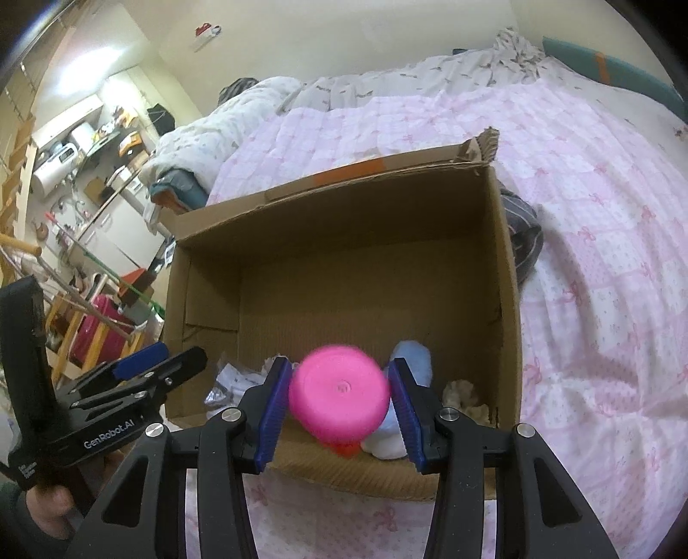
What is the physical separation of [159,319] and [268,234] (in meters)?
1.588

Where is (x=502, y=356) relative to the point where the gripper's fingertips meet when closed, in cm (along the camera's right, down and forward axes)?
(9.8, 0.0, 1.0)

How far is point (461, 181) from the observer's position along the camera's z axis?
0.135 m

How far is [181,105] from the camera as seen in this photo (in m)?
2.267

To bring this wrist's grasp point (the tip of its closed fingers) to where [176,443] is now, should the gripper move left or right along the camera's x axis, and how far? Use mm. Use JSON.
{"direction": "left", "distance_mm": 54}

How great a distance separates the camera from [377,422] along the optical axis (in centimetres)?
9.9

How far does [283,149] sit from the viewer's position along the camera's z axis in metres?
0.592

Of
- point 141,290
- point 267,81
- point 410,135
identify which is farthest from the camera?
point 141,290

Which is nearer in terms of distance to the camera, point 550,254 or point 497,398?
point 497,398

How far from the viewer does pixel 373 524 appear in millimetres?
155

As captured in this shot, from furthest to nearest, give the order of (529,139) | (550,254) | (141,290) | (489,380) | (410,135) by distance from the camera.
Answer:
(141,290) → (410,135) → (529,139) → (550,254) → (489,380)

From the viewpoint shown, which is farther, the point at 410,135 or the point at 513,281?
the point at 410,135

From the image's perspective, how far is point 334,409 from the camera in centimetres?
9.6

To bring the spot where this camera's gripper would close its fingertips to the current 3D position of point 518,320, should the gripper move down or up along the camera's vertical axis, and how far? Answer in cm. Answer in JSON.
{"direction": "up", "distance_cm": 2.6}

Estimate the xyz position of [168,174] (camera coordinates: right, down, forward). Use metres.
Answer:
(-0.385, -0.274, 0.448)

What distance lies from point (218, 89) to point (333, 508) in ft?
6.429

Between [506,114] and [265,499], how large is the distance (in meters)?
0.795

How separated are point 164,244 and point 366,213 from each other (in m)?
2.863

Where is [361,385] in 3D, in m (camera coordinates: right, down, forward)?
(0.008, 0.035, 0.103)

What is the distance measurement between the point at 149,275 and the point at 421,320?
181.6 centimetres

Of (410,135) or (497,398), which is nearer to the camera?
(497,398)

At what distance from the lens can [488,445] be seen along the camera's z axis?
0.064m

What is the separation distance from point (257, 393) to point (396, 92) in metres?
0.943

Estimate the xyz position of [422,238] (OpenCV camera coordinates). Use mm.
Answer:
(72, -53, 224)

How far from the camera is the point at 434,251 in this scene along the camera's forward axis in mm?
224

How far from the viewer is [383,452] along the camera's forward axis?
0.153 m

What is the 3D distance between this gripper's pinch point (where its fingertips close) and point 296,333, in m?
0.149
